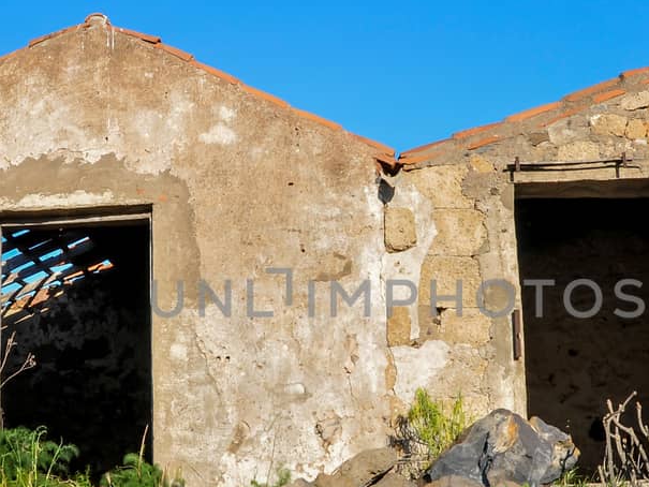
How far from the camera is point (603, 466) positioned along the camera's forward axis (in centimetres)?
663

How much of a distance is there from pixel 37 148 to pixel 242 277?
167cm

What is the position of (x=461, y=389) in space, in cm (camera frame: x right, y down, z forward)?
(89, 95, 771)

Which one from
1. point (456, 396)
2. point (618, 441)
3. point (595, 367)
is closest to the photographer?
point (618, 441)

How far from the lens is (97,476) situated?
12127mm

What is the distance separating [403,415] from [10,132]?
10.7ft

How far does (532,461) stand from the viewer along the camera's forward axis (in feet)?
22.2

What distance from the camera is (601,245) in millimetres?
11274

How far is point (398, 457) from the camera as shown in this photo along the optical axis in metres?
7.25

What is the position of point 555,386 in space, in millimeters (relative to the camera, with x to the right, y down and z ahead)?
(2171, 1348, 11127)

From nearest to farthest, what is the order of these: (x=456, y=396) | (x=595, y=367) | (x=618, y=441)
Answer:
(x=618, y=441) < (x=456, y=396) < (x=595, y=367)

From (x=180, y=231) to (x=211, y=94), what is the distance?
95 centimetres

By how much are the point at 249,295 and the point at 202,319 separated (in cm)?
35

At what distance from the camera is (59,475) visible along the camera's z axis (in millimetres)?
8727

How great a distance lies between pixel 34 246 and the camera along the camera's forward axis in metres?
10.8

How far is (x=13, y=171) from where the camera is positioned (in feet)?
26.9

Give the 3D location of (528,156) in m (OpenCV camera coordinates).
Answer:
(1.38, -0.59, 8.05)

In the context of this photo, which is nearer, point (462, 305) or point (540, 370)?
point (462, 305)

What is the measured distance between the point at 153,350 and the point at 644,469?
127 inches

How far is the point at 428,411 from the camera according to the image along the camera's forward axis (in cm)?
760

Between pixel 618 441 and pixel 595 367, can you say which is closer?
pixel 618 441

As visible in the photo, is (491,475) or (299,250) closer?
(491,475)

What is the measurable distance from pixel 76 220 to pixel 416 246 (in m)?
2.32
